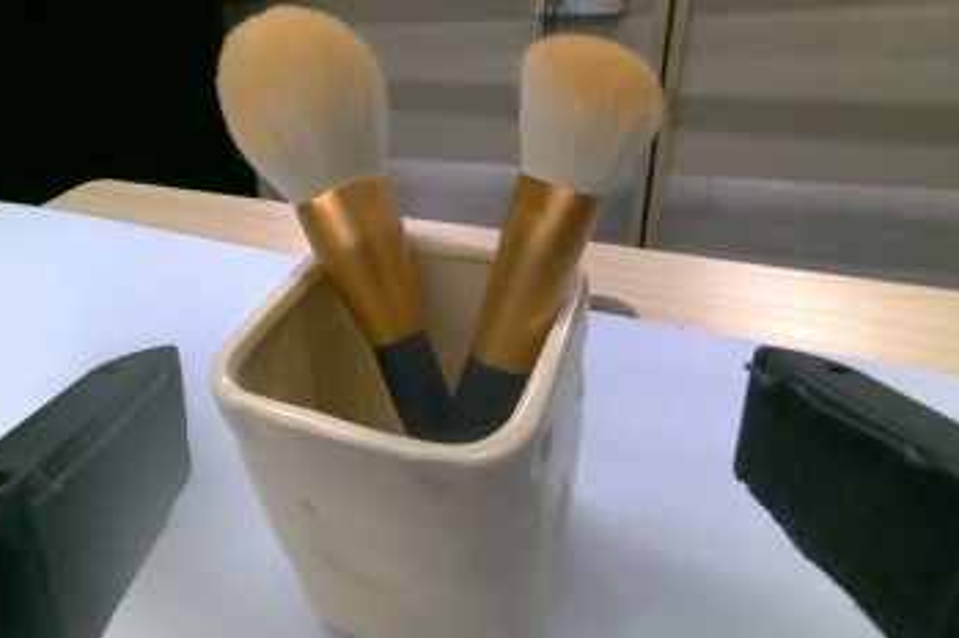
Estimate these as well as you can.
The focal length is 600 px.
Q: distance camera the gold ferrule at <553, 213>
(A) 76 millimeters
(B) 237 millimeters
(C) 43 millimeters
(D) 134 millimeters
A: D
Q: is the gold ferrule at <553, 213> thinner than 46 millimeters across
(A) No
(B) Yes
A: B
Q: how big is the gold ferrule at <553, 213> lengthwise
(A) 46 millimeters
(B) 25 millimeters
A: A
